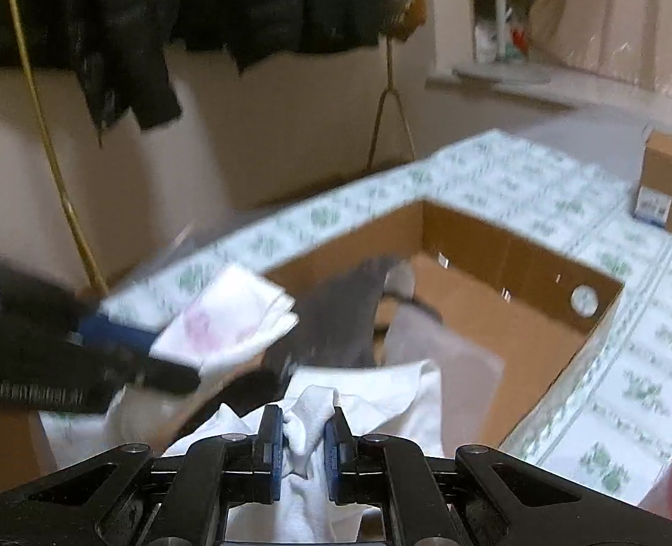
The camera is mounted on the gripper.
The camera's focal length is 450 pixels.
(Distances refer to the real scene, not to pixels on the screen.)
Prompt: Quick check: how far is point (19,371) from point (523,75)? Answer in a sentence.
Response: The distance is about 181.6 centimeters.

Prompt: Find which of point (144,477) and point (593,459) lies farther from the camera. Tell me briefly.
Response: Point (593,459).

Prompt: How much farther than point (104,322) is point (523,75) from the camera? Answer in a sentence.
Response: Point (523,75) sits 131.9 centimeters further back.

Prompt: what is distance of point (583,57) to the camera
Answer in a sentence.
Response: It's roughly 178.3 centimeters from the lens.

